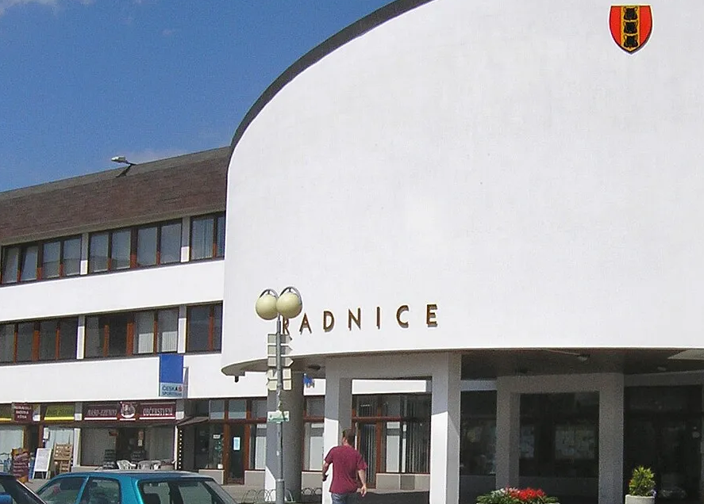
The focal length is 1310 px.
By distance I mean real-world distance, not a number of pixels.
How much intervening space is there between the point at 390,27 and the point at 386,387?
59.1 feet

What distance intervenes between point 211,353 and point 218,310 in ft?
5.00

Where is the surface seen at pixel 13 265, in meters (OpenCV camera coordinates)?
(-13.50, 0.59, 54.06)

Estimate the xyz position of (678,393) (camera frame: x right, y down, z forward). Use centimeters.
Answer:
(915, 395, 3607)

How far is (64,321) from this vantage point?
169 ft

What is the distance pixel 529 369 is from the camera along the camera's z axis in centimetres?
3206

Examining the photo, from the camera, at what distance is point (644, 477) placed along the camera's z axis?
2304 cm

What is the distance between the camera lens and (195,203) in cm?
4590

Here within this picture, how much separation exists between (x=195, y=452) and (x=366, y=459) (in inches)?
249

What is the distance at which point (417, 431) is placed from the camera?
1701 inches

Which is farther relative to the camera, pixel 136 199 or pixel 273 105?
pixel 136 199

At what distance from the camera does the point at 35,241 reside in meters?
53.3

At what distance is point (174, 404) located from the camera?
47146mm

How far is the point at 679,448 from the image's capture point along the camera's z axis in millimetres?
35897

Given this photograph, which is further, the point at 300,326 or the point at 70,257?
the point at 70,257

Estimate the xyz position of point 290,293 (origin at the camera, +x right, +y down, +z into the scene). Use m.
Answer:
(-1.00, 0.70, 21.90)

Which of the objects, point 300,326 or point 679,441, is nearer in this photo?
point 300,326

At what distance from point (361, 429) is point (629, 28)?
73.2 ft

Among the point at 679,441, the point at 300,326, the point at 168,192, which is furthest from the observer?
the point at 168,192

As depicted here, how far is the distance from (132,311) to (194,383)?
164 inches

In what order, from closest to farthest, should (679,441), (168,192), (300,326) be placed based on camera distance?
(300,326)
(679,441)
(168,192)

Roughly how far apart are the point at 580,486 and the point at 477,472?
389 cm

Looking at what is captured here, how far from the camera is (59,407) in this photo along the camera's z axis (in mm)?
51699
